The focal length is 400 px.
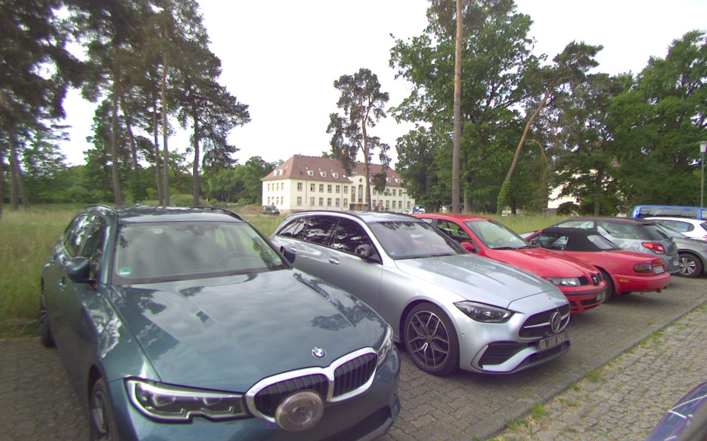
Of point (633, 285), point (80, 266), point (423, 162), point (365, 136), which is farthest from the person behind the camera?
point (423, 162)

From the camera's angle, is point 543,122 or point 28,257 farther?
point 543,122

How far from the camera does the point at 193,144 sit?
42096 mm

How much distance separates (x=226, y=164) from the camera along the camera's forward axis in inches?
1817

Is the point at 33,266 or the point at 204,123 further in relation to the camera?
the point at 204,123

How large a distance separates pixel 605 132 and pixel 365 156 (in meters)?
31.8

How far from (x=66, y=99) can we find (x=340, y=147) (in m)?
50.8

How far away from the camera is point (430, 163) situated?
78.6 meters

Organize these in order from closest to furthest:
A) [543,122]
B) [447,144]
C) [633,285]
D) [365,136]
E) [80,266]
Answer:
[80,266], [633,285], [543,122], [447,144], [365,136]

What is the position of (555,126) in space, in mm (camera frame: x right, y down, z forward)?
(22717, -10139, 44684)

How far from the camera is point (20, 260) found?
16.4 feet

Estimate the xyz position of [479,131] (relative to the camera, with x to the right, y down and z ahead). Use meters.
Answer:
(14.06, -9.52, 44.32)

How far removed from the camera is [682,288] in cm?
844

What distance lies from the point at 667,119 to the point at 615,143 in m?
14.4

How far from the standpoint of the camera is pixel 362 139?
200 feet

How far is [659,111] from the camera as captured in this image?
55528mm

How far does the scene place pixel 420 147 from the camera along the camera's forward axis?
247 feet

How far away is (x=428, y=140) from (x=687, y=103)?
1542 inches

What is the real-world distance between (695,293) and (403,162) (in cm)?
7181

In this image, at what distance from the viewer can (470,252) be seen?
206 inches

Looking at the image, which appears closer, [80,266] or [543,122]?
[80,266]

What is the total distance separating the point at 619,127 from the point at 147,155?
67685 mm

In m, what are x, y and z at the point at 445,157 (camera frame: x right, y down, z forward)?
(11.64, -7.73, 50.77)
